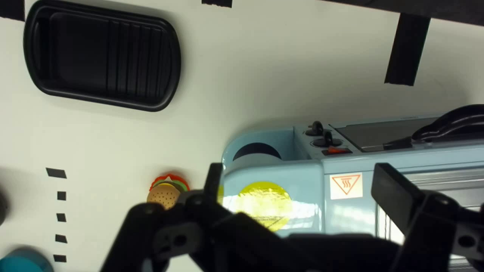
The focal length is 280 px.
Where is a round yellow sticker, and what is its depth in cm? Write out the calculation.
Location: (264, 201)
Edge pixels: (242, 189), (290, 216)
Span in pixels = √((290 − 242)² + (216 − 189)²) = 55 px
Physical span ≈ 6.3 cm
Depth = focal length × physical span / span in pixels = 280 × 6.3 / 55 = 32.1 cm
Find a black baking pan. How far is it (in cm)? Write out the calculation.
Location: (101, 52)
Edge pixels: (23, 42), (180, 68)
Span in pixels = √((180 − 23)² + (68 − 42)²) = 159 px
Physical span ≈ 26.2 cm
Depth = focal length × physical span / span in pixels = 280 × 26.2 / 159 = 46.1 cm
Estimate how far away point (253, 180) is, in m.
0.308
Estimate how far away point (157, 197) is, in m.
0.487
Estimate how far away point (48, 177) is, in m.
0.555
